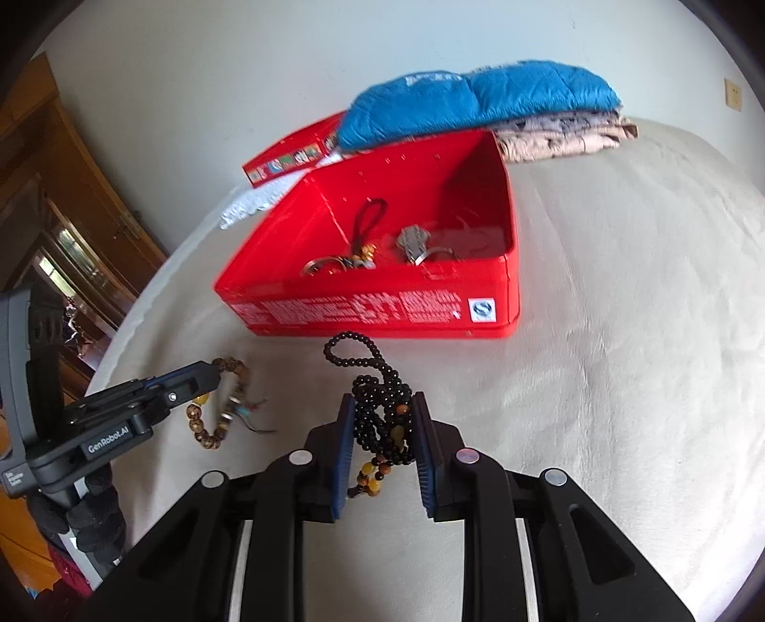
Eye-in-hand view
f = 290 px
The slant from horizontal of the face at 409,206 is 1°.
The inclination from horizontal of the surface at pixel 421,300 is 88°.
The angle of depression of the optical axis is 45°.
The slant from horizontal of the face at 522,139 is 19°.
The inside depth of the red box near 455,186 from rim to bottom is 0.064 meters.
